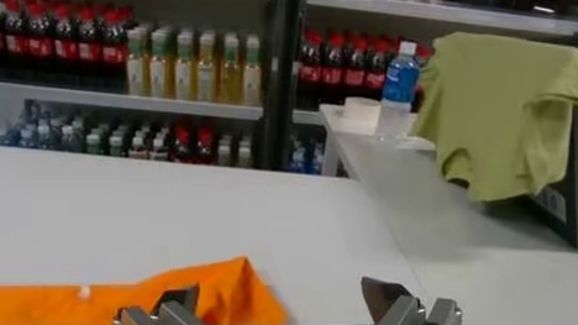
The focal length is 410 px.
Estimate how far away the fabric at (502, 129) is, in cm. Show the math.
Actual size: about 20.5 cm
Endpoints: (492, 199), (517, 39)
Apparent size = sqrt((517 - 492)^2 + (199 - 39)^2) = 162 px
Depth = focal length * actual size / apparent size = 410 * 20.5 / 162 = 51.9 cm
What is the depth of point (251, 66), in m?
1.267
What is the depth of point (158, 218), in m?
0.472
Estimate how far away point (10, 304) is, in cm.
31.8
